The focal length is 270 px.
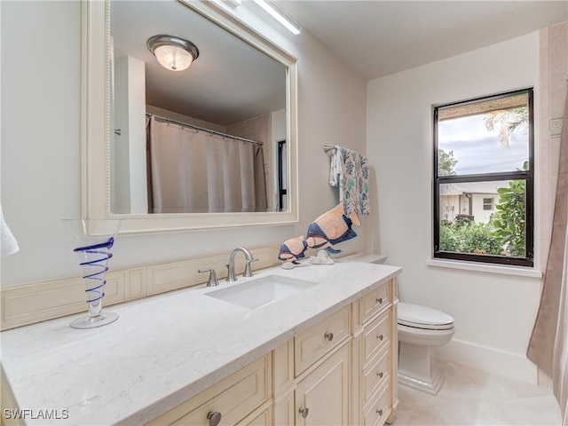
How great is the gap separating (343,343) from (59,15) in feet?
5.03

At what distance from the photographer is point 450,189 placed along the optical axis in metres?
2.30

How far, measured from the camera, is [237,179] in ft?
4.81

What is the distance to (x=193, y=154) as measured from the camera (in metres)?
1.26

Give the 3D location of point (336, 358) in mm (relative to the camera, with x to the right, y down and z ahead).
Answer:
(204, 559, 1059)

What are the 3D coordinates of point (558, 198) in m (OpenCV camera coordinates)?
(1.80, -0.10, 1.80)

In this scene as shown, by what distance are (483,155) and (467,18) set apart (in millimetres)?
981

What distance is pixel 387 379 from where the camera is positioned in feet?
4.85

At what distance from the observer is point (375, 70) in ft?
8.05

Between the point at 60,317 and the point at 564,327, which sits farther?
the point at 564,327

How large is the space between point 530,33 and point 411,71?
0.78 metres

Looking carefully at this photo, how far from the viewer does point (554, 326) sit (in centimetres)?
181

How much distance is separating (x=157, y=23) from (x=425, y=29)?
173 centimetres

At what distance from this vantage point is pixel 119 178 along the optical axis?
40.4 inches

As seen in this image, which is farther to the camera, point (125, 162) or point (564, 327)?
point (564, 327)

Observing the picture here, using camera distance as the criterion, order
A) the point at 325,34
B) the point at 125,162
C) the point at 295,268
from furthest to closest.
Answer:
the point at 325,34 > the point at 295,268 > the point at 125,162

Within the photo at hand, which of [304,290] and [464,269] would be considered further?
[464,269]

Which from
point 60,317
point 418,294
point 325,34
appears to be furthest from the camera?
point 418,294

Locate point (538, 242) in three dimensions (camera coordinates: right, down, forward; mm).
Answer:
(1768, 207, 1910)

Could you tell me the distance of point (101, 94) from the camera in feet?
3.16

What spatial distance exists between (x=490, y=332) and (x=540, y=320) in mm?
326

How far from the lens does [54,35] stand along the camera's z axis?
0.89 metres

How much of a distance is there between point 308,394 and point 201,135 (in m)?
1.15
